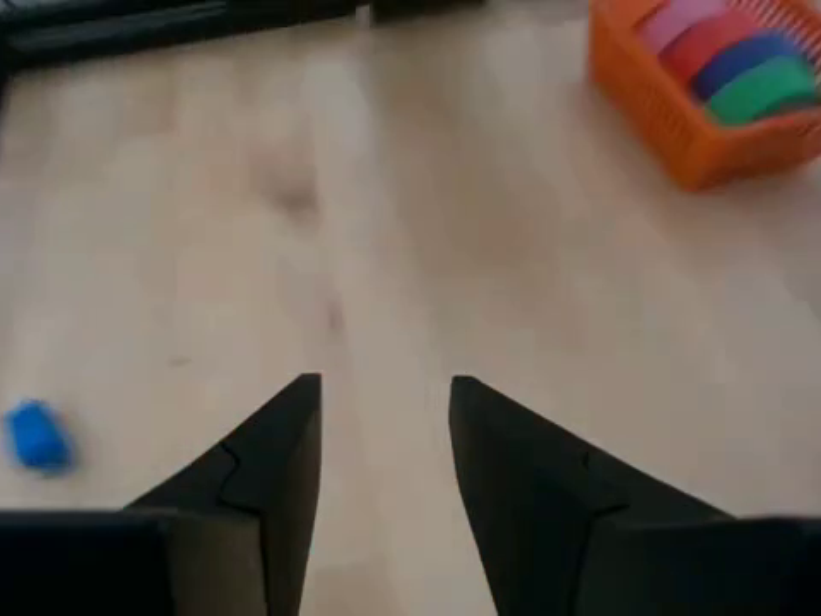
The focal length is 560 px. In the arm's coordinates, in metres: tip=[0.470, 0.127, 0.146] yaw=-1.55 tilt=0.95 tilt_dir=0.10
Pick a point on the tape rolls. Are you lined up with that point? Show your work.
Tape rolls: pixel (727, 60)
Going straight down, the gripper lands at: (405, 548)
Gap right in the picture ~ 0.193 m
Gap up in the picture ~ 0.234 m
Picture right, in the arm's axes = (cos(yaw), sin(yaw)) = (cos(-1.55), sin(-1.55)) = (0.021, -1.000)
Picture up, in the arm's axes = (-sin(yaw), cos(yaw)) = (1.000, 0.021)
Move = gap right * picture right + gap up * picture up = 0.193 * (0.021, -1.000) + 0.234 * (1.000, 0.021) = (0.238, -0.188) m
New position = tip + move = (0.470, 0.127) + (0.238, -0.188) = (0.708, -0.061) m
Distance to move = sqrt(0.238**2 + (-0.188)**2) = 0.303 m
Lined up (within 0.02 m)? 0.303 >= 0.02, so no
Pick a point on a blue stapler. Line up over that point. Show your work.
Blue stapler: pixel (36, 435)
Going straight down, the gripper lands at: (405, 548)
Gap right in the picture ~ -0.169 m
Gap up in the picture ~ 0.049 m
Picture right, in the arm's axes = (cos(yaw), sin(yaw)) = (cos(-1.55), sin(-1.55)) = (0.021, -1.000)
Picture up, in the arm's axes = (-sin(yaw), cos(yaw)) = (1.000, 0.021)
Move = gap right * picture right + gap up * picture up = -0.169 * (0.021, -1.000) + 0.049 * (1.000, 0.021) = (0.045, 0.170) m
New position = tip + move = (0.470, 0.127) + (0.045, 0.170) = (0.515, 0.297) m
Distance to move = sqrt(0.045**2 + 0.170**2) = 0.176 m
Lined up already (within 0.02 m)? 0.176 >= 0.02, so no
